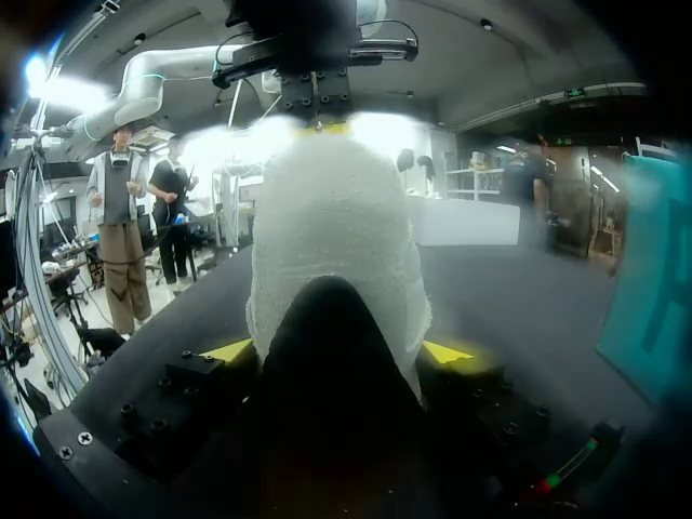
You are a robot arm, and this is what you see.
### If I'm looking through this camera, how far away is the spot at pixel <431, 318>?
180 mm

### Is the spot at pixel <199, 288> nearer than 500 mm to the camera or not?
yes

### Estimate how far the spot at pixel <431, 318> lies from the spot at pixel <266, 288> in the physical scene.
149 mm

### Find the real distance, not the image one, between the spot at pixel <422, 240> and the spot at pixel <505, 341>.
331 mm

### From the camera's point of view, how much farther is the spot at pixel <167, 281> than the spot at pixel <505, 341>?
2029 mm

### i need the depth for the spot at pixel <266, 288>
82 mm

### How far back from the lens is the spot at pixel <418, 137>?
4226 mm

